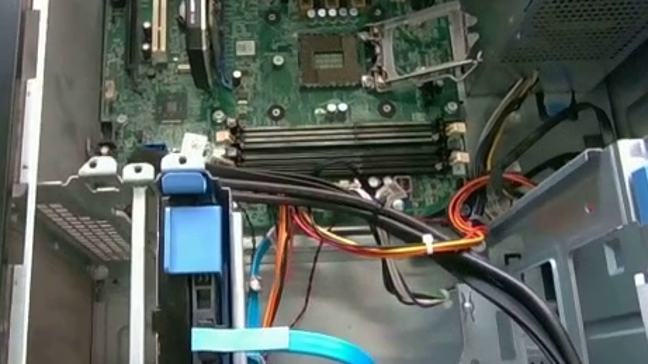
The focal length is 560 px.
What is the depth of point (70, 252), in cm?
31.7
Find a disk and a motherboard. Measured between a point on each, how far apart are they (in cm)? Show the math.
Disk: pixel (187, 354), depth: about 20.9 cm
Motherboard: pixel (345, 44), depth: about 38.6 cm
Offset in the image plane: about 20.7 cm
Depth offset = 38.6 - 20.9 = 17.7 cm
Total distance = sqrt(offset in the image plane^2 + depth offset^2) = sqrt(20.7^2 + 17.7^2) = 27.2 cm
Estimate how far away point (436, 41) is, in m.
0.39
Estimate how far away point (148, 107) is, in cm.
38.2
